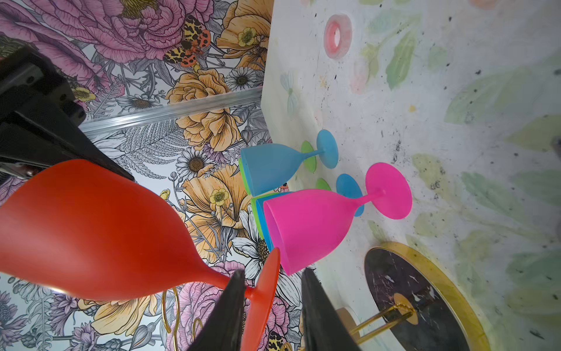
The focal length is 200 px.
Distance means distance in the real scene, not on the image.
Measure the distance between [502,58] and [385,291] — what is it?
29.3 centimetres

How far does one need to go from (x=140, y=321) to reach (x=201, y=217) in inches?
12.16

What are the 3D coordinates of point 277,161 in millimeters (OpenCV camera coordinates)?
(6, -12, 332)

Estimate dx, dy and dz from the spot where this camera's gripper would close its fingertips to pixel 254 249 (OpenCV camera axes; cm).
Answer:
(-6.3, 20.4, 57.2)

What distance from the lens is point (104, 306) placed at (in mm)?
569

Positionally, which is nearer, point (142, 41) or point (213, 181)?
point (142, 41)

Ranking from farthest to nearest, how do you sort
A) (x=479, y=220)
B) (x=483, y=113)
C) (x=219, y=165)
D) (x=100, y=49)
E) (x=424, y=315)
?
(x=219, y=165) → (x=100, y=49) → (x=424, y=315) → (x=479, y=220) → (x=483, y=113)

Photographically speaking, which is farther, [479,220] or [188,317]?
[188,317]

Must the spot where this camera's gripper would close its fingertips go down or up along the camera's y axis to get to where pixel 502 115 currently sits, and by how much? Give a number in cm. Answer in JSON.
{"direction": "up", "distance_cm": 8.8}

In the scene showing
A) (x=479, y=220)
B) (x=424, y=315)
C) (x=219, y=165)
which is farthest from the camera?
(x=219, y=165)

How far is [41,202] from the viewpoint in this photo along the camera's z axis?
99 millimetres

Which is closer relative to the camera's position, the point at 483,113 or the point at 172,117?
the point at 483,113

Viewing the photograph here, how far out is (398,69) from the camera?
0.213 meters

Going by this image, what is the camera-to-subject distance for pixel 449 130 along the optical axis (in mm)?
182

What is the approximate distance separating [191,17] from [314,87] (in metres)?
0.377

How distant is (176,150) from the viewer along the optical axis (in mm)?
732

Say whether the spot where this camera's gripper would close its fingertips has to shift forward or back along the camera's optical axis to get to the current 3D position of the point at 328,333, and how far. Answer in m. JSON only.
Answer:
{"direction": "back", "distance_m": 0.030}

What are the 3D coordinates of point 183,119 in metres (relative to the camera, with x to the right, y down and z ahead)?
(-0.350, -0.182, 0.773)

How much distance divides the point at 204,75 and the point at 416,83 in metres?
0.651

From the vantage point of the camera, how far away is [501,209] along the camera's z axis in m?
0.160

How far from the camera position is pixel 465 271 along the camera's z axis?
0.199 metres

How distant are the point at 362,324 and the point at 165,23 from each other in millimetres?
708

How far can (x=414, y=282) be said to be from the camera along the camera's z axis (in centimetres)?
23.9

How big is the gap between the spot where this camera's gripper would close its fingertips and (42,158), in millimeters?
173

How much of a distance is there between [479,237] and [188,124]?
815 mm

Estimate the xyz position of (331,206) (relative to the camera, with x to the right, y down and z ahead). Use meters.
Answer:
(0.065, 0.040, 0.222)

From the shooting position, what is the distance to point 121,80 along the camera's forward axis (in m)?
0.590
